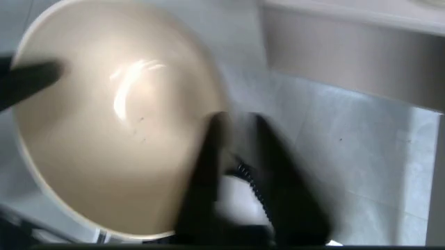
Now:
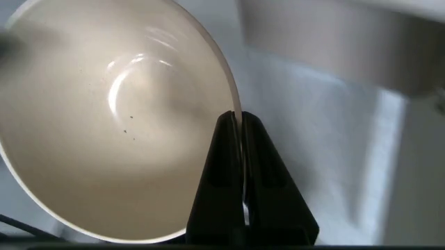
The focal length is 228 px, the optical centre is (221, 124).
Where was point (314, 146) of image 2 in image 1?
[344, 165]
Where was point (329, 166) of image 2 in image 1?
[362, 186]
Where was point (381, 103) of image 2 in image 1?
[415, 119]
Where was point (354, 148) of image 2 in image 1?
[389, 167]
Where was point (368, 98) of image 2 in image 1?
[400, 114]
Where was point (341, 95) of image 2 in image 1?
[369, 112]
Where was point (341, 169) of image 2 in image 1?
[375, 190]
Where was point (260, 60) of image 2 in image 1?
[284, 81]
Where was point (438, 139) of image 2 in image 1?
out of view
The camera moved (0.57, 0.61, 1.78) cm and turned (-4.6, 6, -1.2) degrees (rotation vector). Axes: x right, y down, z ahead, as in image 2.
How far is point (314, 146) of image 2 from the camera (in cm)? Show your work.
Match in image 1: (344, 165)
Lens distortion: small
With the camera's turn undone = (344, 165) rotated by (4.6, -6, 1.2) degrees = (313, 147)
Shift in x = 313 − 314 = -1 px, too small to triangulate
Depth ≈ 64.9 cm
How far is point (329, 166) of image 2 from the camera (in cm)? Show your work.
Match in image 1: (362, 186)
Lens distortion: small
With the camera's turn undone = (362, 186) rotated by (4.6, -6, 1.2) degrees = (328, 166)
Shift in x = 328 − 329 = -1 px, too small to triangulate
Depth ≈ 64.2 cm
